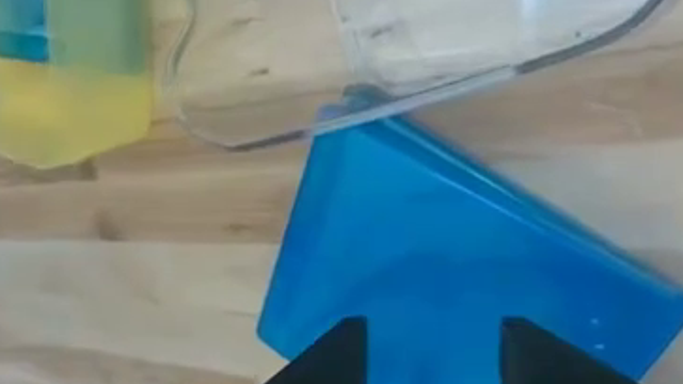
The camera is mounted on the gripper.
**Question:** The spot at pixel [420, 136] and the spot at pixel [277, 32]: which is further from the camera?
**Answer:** the spot at pixel [277, 32]

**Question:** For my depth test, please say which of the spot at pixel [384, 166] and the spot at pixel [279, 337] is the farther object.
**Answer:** the spot at pixel [279, 337]

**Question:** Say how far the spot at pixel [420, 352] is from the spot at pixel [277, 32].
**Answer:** 17.5 cm

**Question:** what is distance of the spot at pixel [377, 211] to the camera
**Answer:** 27.7 cm

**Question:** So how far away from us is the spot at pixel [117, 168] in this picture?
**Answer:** 41.3 cm

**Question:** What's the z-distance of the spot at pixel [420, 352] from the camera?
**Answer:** 27.7 cm

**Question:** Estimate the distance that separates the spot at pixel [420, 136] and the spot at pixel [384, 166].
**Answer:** 2.1 cm

